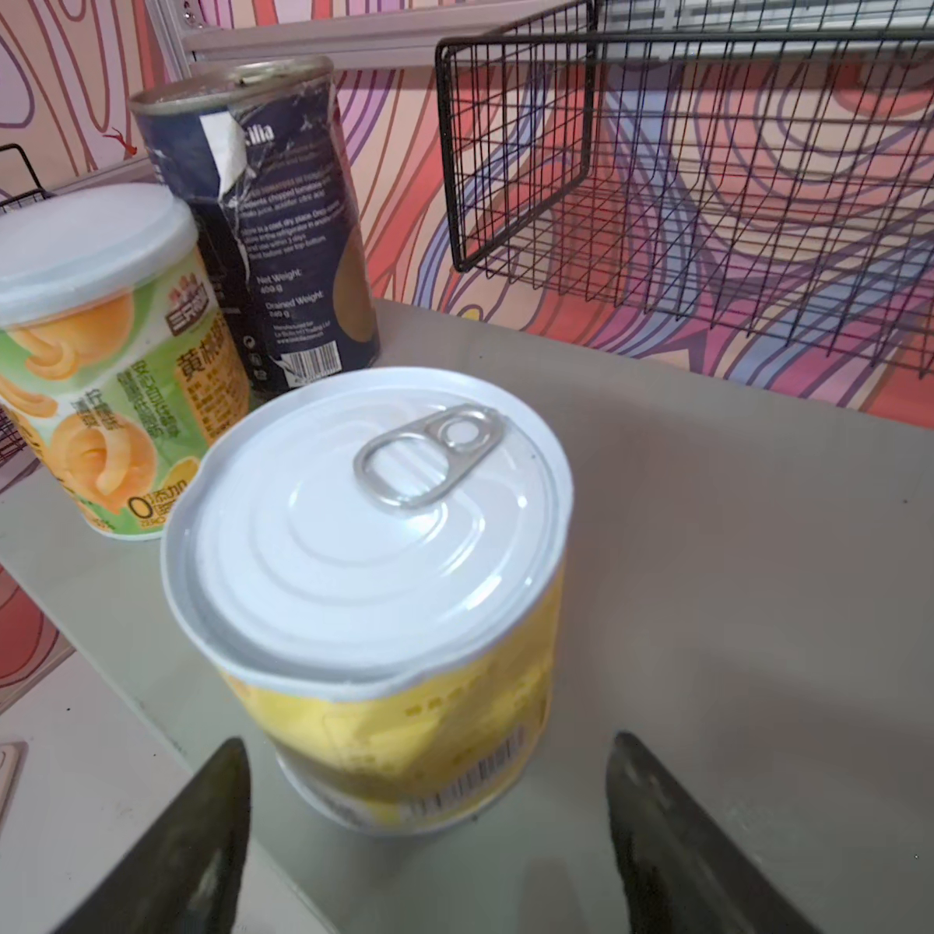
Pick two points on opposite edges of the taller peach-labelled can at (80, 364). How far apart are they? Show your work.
Actual size ~ 7.0 cm
Edge pixels: (11, 419), (202, 268)
Size in the image = sqrt((202 - 11)**2 + (419 - 268)**2) = 243 px
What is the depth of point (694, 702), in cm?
12.3
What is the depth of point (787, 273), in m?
0.34
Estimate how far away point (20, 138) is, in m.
0.46
